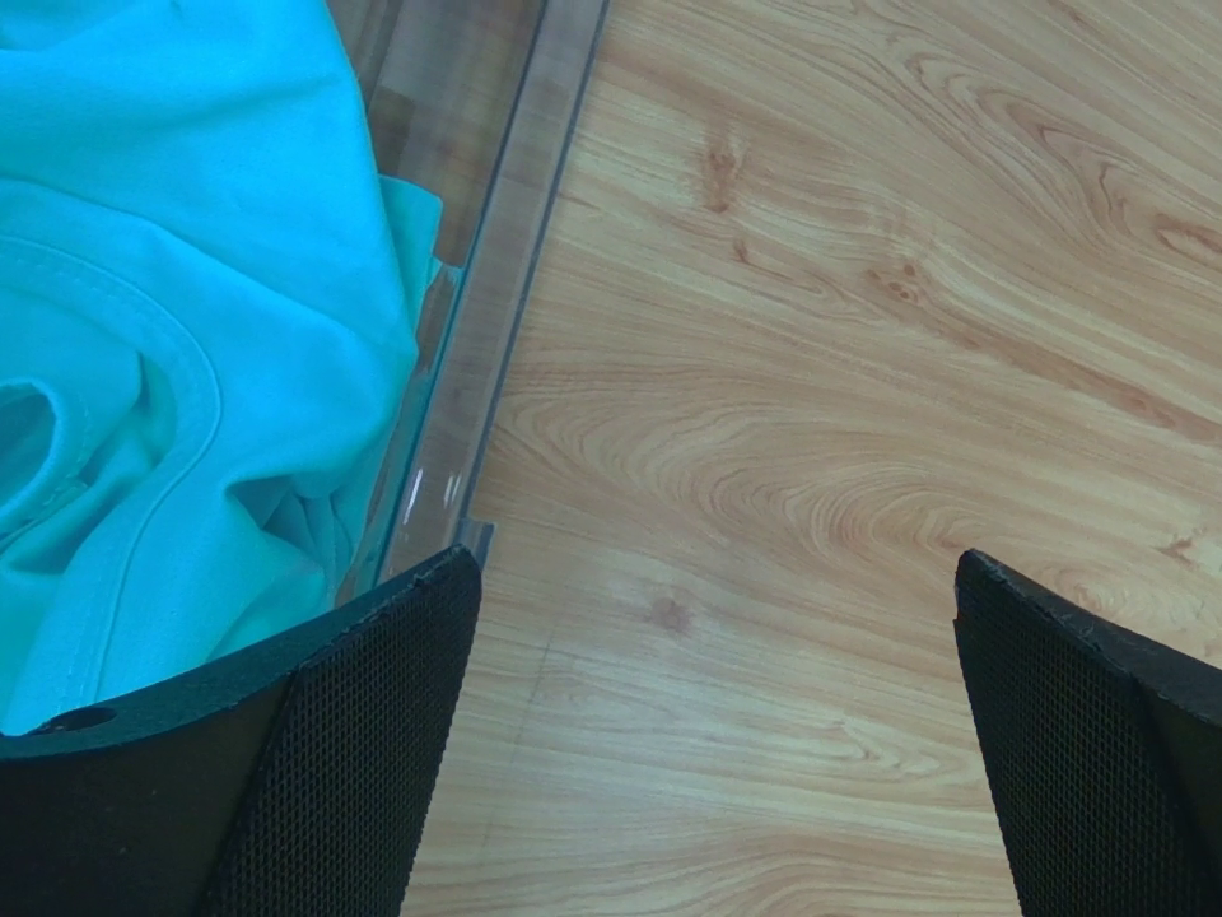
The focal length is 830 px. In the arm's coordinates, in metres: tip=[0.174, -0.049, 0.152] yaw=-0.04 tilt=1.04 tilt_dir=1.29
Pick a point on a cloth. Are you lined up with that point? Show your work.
Cloth: pixel (167, 269)
Where the gripper would land if lowered straight down: (555, 567)
Gap right in the image: about -0.109 m
Gap up in the image: about 0.071 m
Image right, in the arm's axes = (cos(yaw), sin(yaw)) = (cos(-0.04), sin(-0.04)) = (0.999, -0.040)
Image up, in the arm's axes = (-sin(yaw), cos(yaw)) = (0.040, 0.999)
Move = gap right * image right + gap up * image up = -0.109 * (0.999, -0.040) + 0.071 * (0.040, 0.999) = (-0.106, 0.075) m
Target = tip + move = (0.174, -0.049) + (-0.106, 0.075) = (0.068, 0.026) m
Length of the move = sqrt((-0.106)^2 + 0.075^2) = 0.130 m
Lined up (within 0.02 m)? 0.130 >= 0.02, so no
